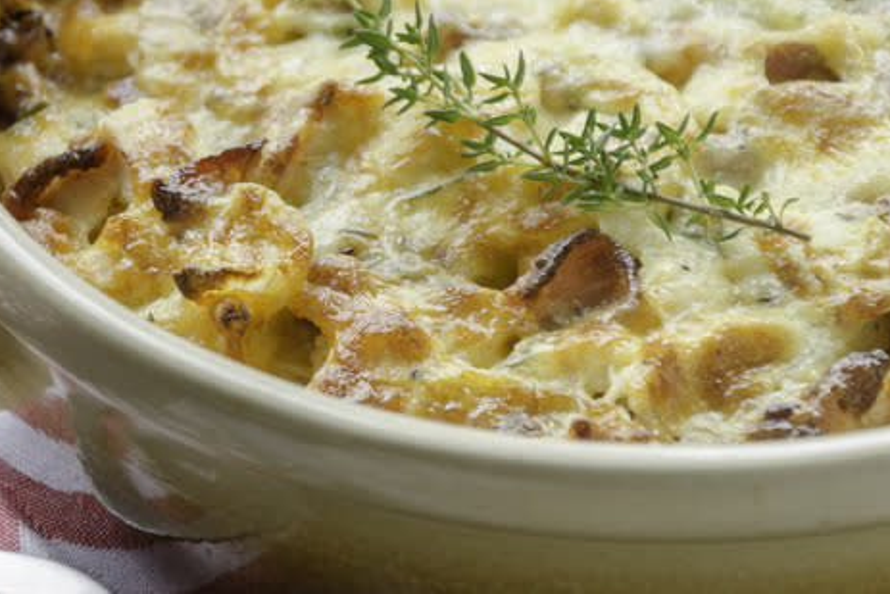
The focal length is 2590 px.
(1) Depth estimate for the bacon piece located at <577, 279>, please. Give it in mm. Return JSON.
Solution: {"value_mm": 402}
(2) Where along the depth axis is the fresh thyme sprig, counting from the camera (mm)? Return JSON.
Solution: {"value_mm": 411}
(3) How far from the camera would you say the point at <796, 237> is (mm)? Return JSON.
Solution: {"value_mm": 404}
